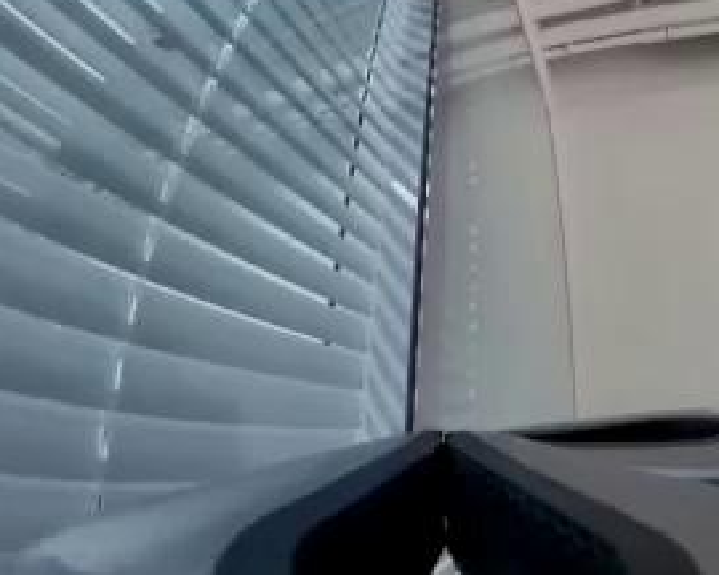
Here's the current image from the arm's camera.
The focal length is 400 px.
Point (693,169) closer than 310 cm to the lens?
yep
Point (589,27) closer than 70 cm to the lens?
nope
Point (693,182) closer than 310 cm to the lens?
yep
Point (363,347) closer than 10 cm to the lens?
nope
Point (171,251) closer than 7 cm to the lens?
nope
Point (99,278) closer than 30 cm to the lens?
yep
